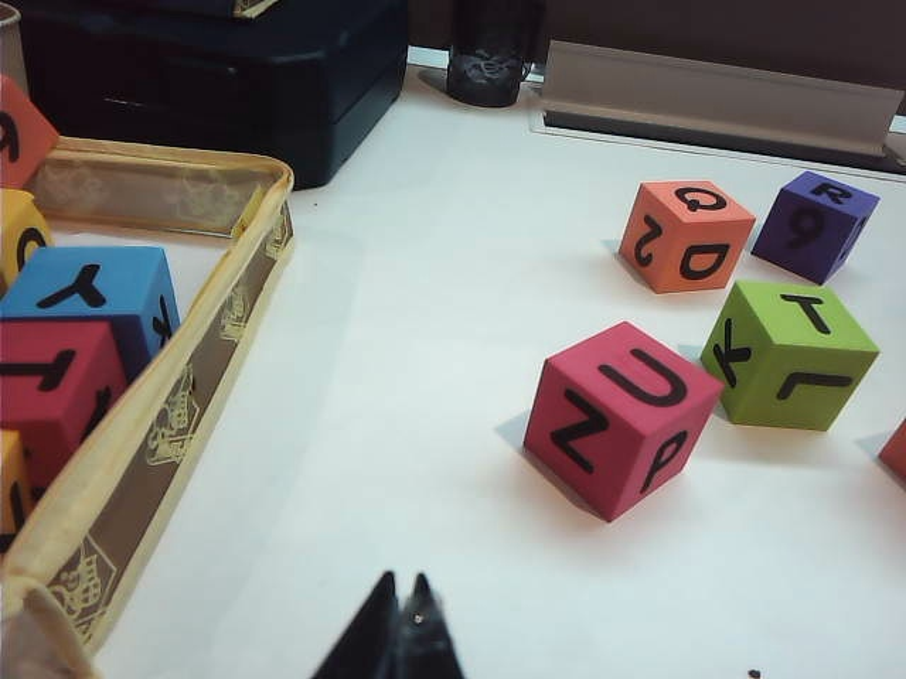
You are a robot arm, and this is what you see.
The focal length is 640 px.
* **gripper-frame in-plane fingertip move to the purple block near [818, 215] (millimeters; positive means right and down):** 231, 50
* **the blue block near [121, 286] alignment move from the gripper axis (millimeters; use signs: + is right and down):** -127, 24
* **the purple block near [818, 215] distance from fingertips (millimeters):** 411
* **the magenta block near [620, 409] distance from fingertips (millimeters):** 153
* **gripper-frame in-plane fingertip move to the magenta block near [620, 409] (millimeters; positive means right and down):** 64, 55
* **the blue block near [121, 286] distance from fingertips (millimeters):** 210
